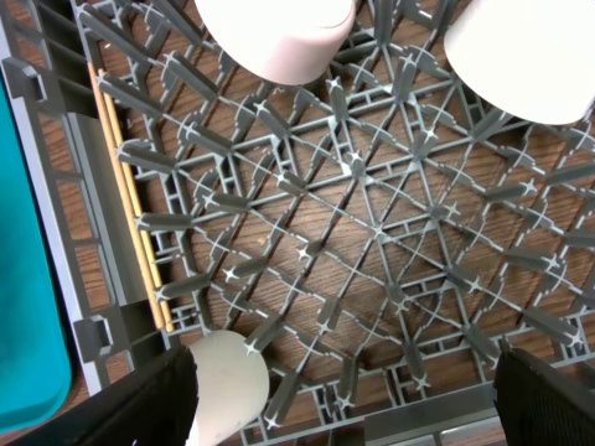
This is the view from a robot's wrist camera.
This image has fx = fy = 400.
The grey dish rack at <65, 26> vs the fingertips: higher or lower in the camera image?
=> higher
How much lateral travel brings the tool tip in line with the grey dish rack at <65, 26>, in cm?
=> left: 24.9
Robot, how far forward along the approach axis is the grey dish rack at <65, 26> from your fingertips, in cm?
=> 31.6
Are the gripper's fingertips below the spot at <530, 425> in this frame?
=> no
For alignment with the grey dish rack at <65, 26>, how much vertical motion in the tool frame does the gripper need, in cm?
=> up: 8.2
